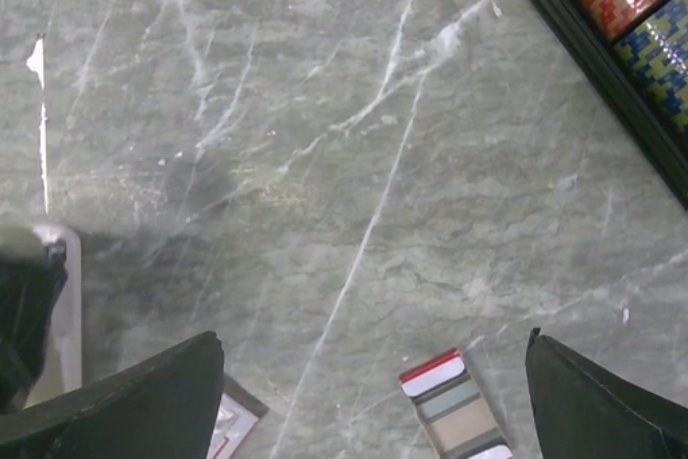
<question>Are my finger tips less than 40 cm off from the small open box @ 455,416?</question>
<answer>Yes.</answer>
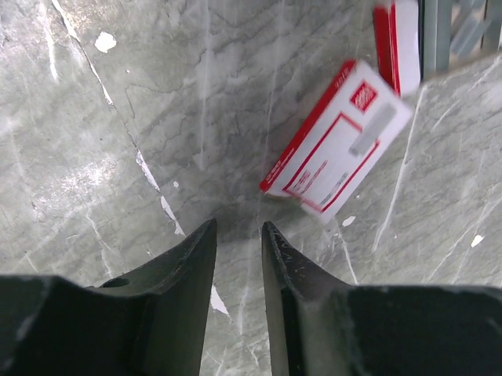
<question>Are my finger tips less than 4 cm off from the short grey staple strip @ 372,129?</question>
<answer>No.</answer>
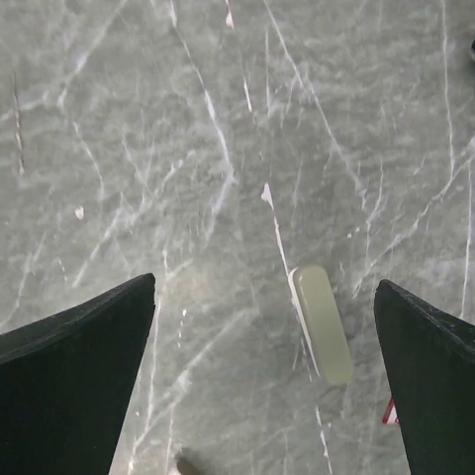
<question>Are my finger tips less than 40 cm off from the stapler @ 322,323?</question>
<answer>Yes.</answer>
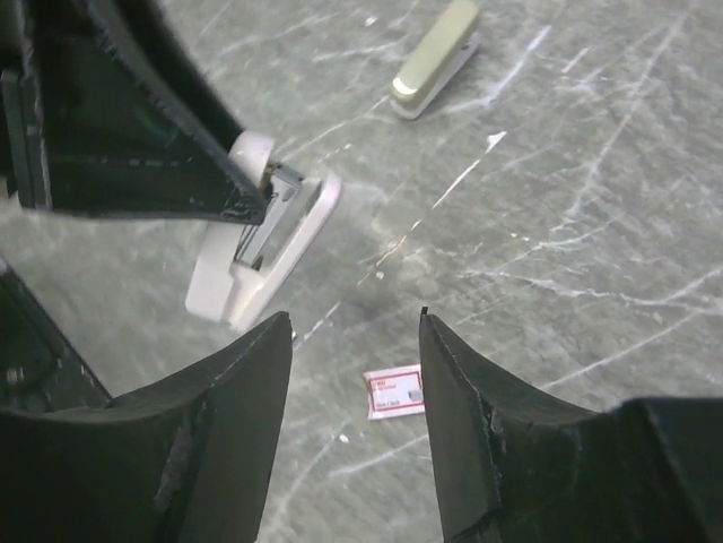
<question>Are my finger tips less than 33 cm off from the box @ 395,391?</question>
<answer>Yes.</answer>
